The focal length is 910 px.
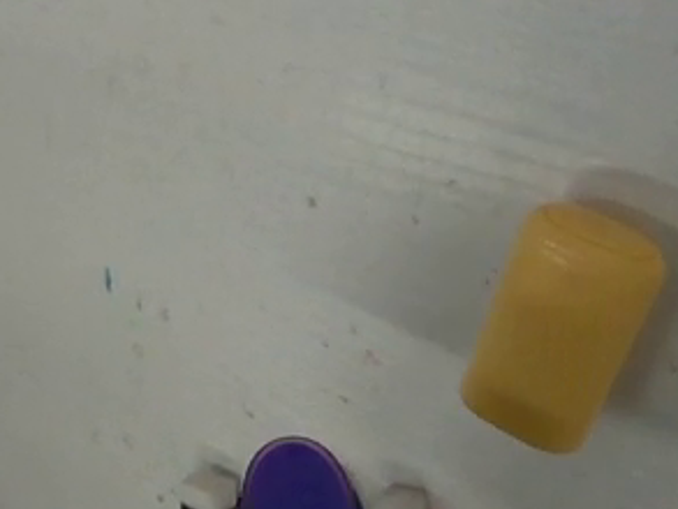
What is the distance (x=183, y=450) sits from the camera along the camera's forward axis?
0.232 m

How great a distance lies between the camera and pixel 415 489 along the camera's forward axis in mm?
196

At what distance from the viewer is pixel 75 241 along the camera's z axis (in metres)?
0.226

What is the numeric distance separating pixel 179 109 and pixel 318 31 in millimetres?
39

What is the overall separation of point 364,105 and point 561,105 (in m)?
0.037

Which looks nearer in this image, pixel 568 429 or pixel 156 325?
pixel 568 429

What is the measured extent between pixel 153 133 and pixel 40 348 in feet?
0.273

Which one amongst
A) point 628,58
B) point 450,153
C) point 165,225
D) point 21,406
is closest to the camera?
point 628,58

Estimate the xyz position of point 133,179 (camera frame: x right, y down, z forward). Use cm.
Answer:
(-4.7, -1.7, 20.9)

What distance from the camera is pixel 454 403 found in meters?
0.184

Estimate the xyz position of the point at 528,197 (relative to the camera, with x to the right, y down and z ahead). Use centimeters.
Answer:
(3.3, -1.0, 16.1)

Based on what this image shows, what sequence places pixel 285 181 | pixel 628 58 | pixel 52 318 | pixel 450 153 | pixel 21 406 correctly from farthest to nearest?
1. pixel 21 406
2. pixel 52 318
3. pixel 285 181
4. pixel 450 153
5. pixel 628 58

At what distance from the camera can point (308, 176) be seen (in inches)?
7.23

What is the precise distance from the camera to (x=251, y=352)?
0.208 m

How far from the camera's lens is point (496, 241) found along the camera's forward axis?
6.60 inches

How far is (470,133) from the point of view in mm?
163

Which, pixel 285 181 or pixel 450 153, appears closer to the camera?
pixel 450 153

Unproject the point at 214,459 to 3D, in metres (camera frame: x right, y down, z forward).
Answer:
(-0.032, 0.052, 0.228)

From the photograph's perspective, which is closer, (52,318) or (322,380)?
(322,380)

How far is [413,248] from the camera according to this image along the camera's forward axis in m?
0.177

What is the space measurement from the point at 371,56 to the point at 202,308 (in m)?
0.075

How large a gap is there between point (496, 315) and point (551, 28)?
4.7 centimetres

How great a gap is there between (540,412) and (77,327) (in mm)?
133
